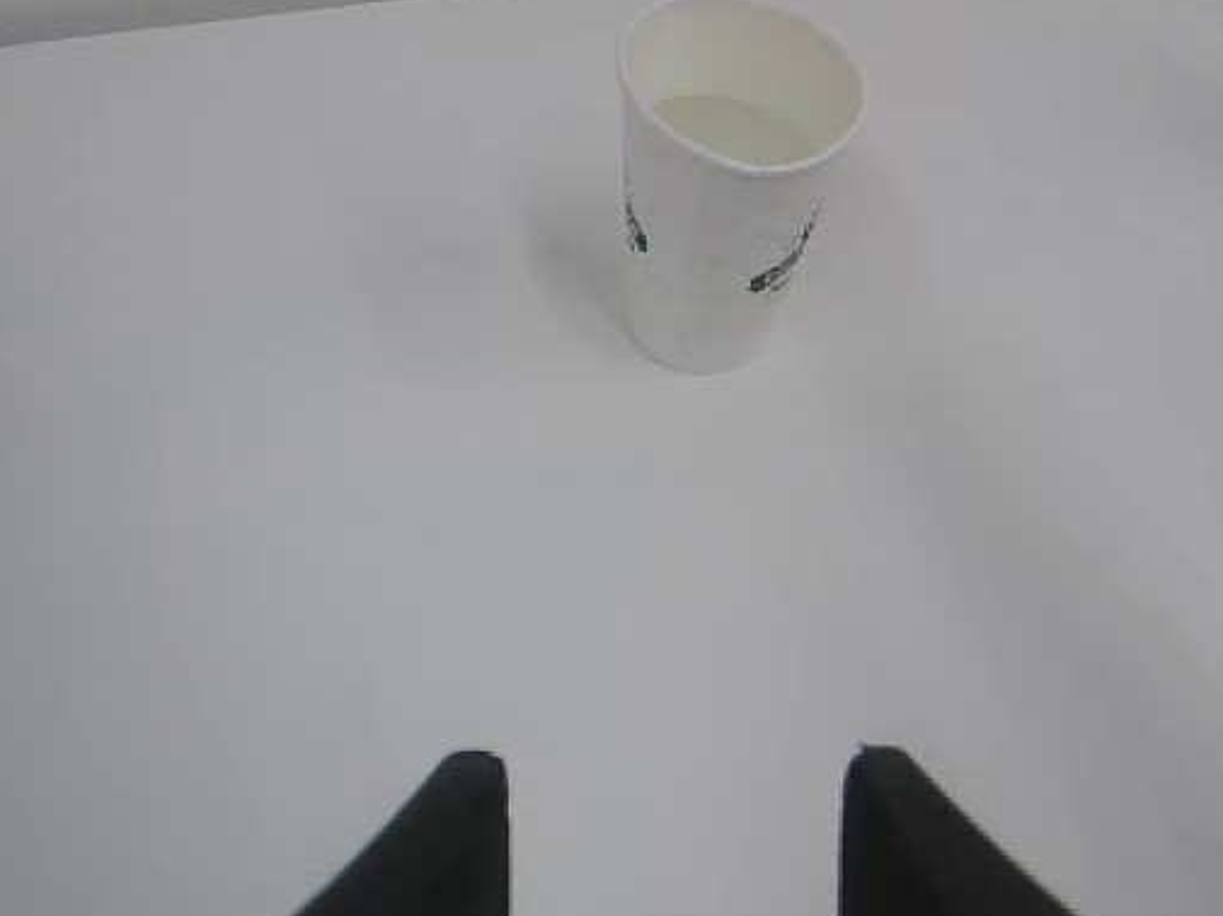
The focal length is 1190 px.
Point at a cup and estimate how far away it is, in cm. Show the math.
Pixel: (742, 102)
Opposite edges: (627, 186), (828, 180)
Size in the image = sqrt((828 - 627)^2 + (186 - 180)^2) = 201 px
Real size ≈ 6.9 cm
Depth = focal length * real size / size in the image = 1190 * 6.9 / 201 = 40.9 cm
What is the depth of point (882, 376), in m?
0.486
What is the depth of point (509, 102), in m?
0.557
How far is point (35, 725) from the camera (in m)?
0.374
